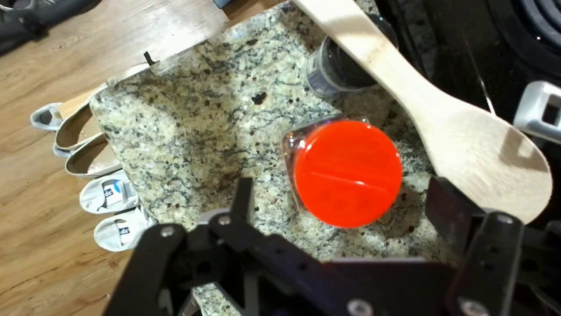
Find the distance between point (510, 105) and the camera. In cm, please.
25.9 cm or so.

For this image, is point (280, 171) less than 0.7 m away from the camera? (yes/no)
Yes

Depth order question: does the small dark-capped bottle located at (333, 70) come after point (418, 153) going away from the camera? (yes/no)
No

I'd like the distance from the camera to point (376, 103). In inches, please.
It's about 12.1 in away.

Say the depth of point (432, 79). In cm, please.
Looks like 27.6 cm.

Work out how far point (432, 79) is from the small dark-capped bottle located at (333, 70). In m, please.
0.127 m

